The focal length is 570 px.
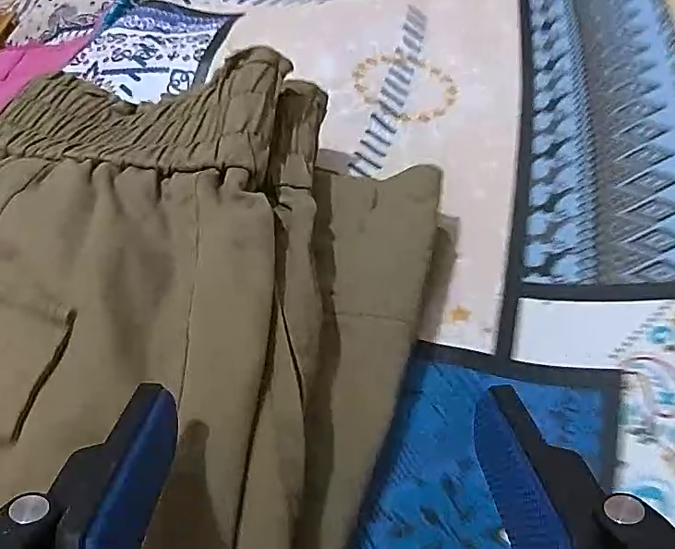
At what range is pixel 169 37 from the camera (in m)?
0.306

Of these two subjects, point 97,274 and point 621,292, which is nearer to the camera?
point 97,274

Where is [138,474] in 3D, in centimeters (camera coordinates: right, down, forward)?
(-3.4, 3.4, 8.9)

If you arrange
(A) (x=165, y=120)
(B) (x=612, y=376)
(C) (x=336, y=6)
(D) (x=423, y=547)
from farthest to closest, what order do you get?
1. (C) (x=336, y=6)
2. (A) (x=165, y=120)
3. (B) (x=612, y=376)
4. (D) (x=423, y=547)

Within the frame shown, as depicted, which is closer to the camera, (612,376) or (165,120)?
(612,376)

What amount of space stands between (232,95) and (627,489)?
0.185 m

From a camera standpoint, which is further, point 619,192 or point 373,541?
point 619,192

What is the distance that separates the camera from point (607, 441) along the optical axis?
0.506 ft

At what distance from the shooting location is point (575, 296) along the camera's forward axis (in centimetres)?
18.9

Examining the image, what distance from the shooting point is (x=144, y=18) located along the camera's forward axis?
1.034ft

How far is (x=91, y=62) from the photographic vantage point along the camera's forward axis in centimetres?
30.9

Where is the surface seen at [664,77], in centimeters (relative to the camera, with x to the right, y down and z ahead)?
(15.5, -9.2, 22.6)

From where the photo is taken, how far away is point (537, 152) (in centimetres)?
23.8

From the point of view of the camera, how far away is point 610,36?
254 millimetres

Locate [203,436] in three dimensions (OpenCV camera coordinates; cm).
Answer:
(-3.3, 4.0, 13.4)

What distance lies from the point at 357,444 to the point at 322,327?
0.037m

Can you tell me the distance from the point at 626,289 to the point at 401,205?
0.283 ft

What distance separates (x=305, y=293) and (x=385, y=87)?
0.508ft

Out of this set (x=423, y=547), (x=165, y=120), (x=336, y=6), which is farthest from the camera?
(x=336, y=6)

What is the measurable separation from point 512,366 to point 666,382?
0.171ft

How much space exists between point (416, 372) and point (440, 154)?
0.368ft

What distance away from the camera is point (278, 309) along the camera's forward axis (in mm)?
157

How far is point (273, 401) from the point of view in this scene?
0.475 ft
